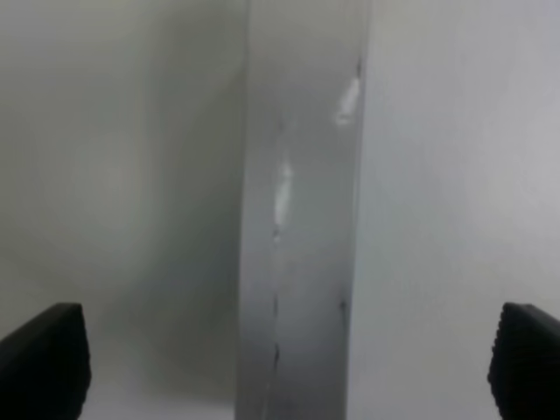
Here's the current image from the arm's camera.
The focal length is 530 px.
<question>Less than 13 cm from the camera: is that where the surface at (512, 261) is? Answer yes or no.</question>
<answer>No.</answer>
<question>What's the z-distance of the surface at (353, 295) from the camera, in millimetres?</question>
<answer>~210 mm.</answer>
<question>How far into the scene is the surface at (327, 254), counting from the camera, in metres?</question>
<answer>~0.125 m.</answer>
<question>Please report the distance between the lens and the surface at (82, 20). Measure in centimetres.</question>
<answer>~19.8 cm.</answer>
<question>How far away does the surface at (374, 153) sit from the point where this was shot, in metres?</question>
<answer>~0.204 m.</answer>
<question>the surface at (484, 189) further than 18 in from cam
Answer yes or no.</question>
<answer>No.</answer>
